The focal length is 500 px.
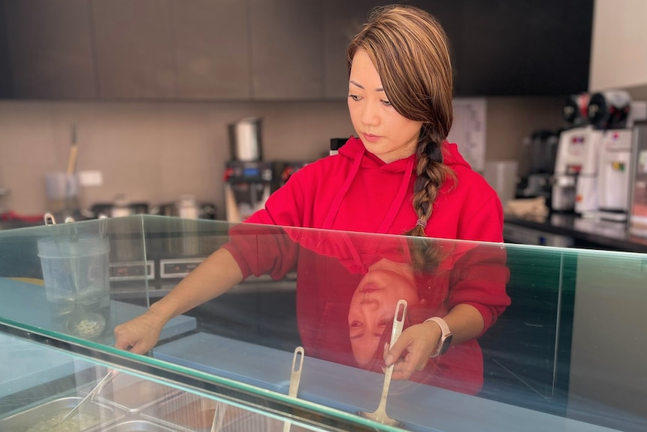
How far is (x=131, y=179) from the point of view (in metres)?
3.32

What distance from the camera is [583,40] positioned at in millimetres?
3201

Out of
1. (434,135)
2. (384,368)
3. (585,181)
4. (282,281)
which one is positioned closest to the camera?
(384,368)

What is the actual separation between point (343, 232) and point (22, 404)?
586 millimetres

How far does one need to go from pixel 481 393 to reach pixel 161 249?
613 mm

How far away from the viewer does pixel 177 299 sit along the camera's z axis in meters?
0.72

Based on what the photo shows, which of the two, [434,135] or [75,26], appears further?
[75,26]

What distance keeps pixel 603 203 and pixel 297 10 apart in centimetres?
202

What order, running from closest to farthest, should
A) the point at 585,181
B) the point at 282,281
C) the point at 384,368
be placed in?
the point at 384,368
the point at 282,281
the point at 585,181

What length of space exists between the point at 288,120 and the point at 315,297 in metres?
2.88

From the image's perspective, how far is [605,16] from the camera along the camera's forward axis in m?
3.14

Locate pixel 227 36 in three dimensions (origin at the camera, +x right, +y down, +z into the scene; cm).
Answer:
(-56, -104, 292)

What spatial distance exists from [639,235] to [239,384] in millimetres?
2214

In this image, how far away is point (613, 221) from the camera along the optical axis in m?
2.59

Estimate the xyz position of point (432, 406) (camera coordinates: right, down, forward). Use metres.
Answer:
(0.11, 0.20, 0.53)

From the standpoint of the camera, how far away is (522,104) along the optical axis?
12.0ft

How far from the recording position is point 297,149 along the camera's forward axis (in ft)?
11.5

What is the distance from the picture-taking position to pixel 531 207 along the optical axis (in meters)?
3.00

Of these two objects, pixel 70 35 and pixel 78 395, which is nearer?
pixel 78 395

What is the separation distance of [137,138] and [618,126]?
2.91 m

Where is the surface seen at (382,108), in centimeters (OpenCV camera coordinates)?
(10, -19, 87)

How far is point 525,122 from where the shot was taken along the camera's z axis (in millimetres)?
3687

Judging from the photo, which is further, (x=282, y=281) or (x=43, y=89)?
(x=43, y=89)
